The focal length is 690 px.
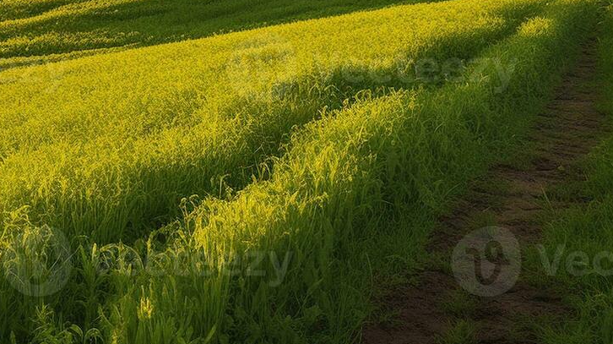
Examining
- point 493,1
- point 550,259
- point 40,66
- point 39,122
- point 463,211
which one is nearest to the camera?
point 550,259

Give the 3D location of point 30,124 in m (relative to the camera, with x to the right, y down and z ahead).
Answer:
(-3.80, -0.64, 9.13)

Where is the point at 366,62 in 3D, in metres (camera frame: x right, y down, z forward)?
(0.98, -1.90, 12.01)

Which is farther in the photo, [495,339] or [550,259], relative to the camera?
[550,259]

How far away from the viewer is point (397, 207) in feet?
22.7

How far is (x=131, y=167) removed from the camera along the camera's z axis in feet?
20.8

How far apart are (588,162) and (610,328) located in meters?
4.31

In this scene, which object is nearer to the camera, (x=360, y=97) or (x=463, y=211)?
(x=463, y=211)

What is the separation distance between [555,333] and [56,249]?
339cm

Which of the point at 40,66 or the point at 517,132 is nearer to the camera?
the point at 517,132

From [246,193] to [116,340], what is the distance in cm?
231

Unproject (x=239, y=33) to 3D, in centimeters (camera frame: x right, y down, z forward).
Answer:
(-208, -423, 2077)

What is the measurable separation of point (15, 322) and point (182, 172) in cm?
274

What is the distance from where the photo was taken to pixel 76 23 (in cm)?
2812

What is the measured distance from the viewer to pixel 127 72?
553 inches

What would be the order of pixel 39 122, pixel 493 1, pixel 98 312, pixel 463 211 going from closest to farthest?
1. pixel 98 312
2. pixel 463 211
3. pixel 39 122
4. pixel 493 1

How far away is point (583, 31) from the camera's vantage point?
66.7ft

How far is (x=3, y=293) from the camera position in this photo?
408 cm

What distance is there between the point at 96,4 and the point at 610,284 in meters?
28.4

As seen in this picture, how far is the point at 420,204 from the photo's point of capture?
283 inches

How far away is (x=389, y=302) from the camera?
5562 mm

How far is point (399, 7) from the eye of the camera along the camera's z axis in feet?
80.5

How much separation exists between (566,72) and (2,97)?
11457 mm
